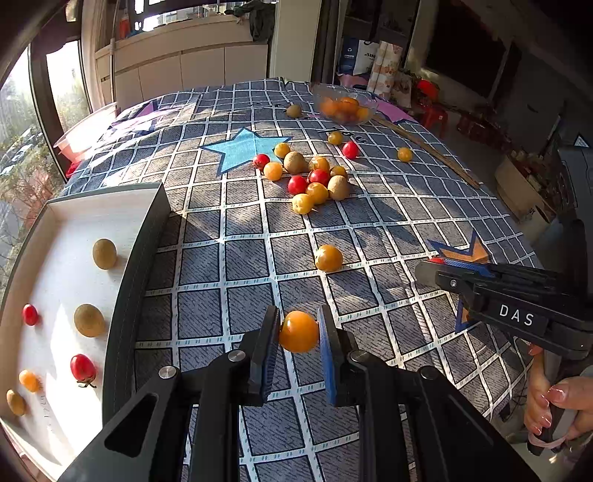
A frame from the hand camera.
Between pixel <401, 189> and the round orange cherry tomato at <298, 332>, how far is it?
23.8cm
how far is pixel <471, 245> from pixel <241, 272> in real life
26.6cm
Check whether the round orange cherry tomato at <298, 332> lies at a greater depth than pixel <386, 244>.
no
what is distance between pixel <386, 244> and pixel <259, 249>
11.8cm
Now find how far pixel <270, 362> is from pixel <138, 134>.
45.5cm
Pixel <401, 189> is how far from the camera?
26.5cm
